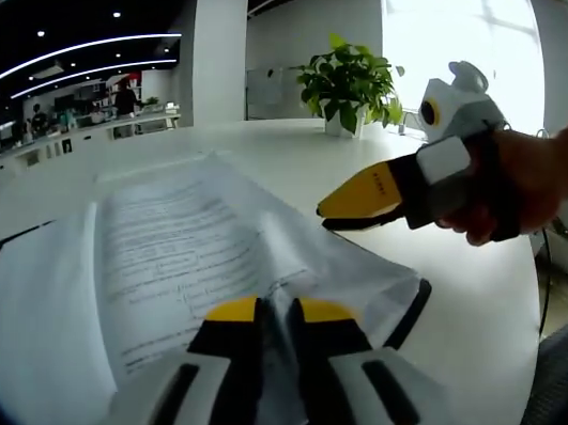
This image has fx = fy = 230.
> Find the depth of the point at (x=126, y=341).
About 8.2cm from the camera.
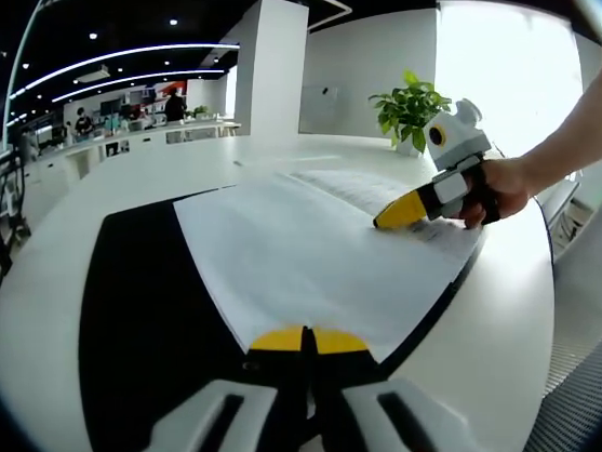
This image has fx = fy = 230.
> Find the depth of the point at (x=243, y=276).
About 16.5cm from the camera.
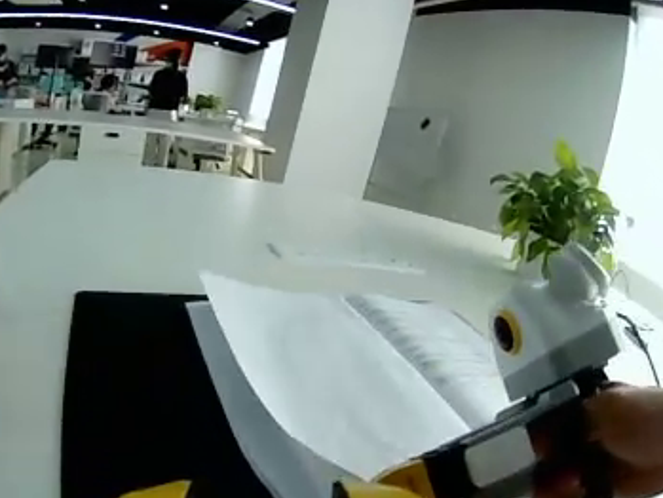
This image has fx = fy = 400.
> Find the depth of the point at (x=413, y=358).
About 37.9cm from the camera.
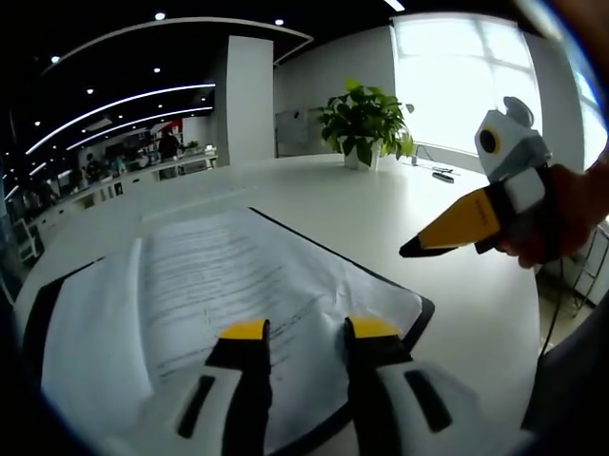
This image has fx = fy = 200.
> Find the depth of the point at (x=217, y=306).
About 12.7cm from the camera.
